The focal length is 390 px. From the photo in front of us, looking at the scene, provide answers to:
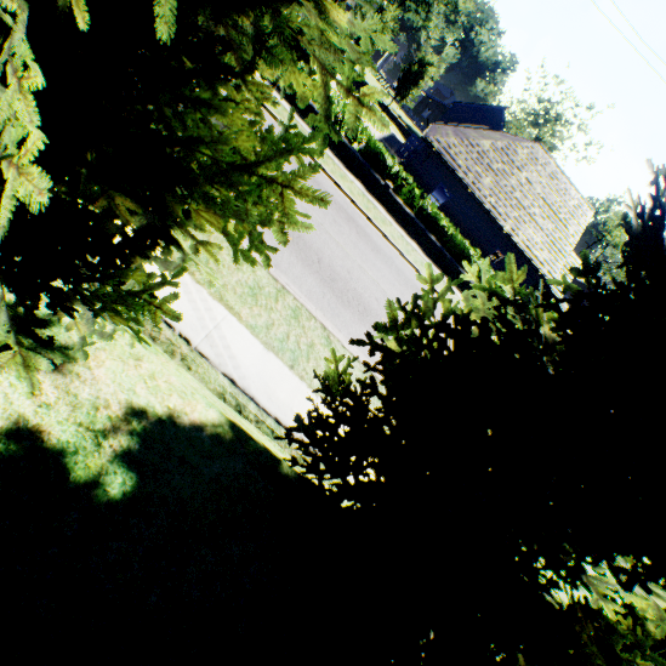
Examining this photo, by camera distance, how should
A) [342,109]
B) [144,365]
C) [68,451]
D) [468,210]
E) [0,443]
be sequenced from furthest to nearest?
[468,210], [342,109], [144,365], [68,451], [0,443]

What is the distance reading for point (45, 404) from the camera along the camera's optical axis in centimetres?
343

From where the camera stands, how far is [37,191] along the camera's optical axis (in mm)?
1180

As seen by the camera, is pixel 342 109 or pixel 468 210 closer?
pixel 342 109

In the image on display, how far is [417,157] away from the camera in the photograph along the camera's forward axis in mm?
20479

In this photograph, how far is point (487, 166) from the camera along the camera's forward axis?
21.1 metres

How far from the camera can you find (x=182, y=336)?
597 centimetres

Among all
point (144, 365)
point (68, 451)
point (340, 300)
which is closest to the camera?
point (68, 451)

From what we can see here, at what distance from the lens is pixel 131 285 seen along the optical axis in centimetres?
287

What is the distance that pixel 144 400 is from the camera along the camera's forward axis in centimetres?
405

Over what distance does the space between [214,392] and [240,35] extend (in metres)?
4.57

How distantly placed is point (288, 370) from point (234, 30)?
212 inches

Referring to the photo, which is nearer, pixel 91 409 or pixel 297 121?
pixel 91 409

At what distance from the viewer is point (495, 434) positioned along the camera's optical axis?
2.76 m

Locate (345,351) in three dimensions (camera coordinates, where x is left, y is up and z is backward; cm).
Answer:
(-28, -40, -896)

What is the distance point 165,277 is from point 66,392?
1.75 m

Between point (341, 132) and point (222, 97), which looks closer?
point (222, 97)

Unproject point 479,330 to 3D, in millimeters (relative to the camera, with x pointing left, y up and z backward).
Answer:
(-1372, 30, -3600)

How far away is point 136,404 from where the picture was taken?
3968 millimetres

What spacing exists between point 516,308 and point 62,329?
174 inches

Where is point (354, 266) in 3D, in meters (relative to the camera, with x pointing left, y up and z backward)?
(-0.71, 2.18, -12.43)

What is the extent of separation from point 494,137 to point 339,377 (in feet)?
91.4

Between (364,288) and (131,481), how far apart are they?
932 cm
